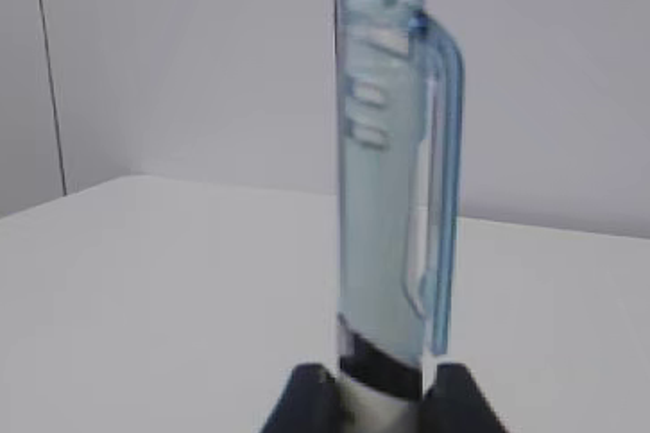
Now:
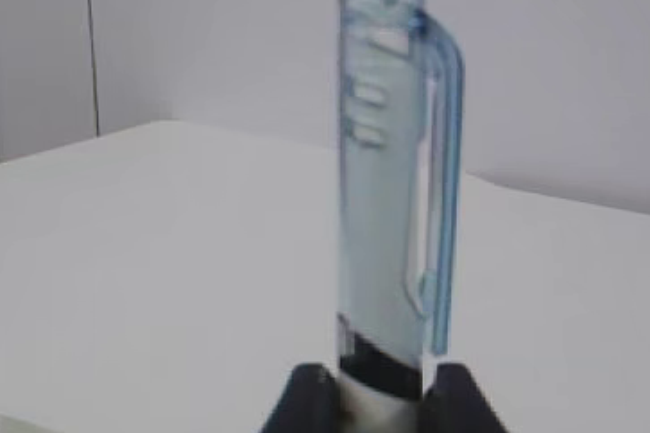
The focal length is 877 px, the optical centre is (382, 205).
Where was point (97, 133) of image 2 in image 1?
[64, 192]
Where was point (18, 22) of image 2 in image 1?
out of view
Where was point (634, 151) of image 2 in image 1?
[580, 174]
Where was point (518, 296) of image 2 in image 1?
[476, 319]
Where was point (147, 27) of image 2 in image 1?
[107, 87]
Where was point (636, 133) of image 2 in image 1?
[580, 157]
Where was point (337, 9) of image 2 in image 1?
[290, 59]
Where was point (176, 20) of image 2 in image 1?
[135, 78]
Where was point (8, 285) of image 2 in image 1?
out of view
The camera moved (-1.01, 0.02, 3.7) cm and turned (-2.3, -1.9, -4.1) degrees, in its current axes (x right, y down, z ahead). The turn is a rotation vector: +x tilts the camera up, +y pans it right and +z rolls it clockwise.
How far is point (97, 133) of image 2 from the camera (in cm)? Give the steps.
Same point in image 1: (64, 192)
Lens distortion: small
With the camera's turn undone = (64, 192) rotated by (2.3, 1.9, 4.1) degrees = (99, 136)
Shift in y = 136 - 133 = 3 px, too small to triangulate
Depth ≈ 119.2 cm
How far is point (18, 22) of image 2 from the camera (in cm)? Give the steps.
Same point in image 1: out of view, so can't triangulate
Depth ≈ 120.4 cm
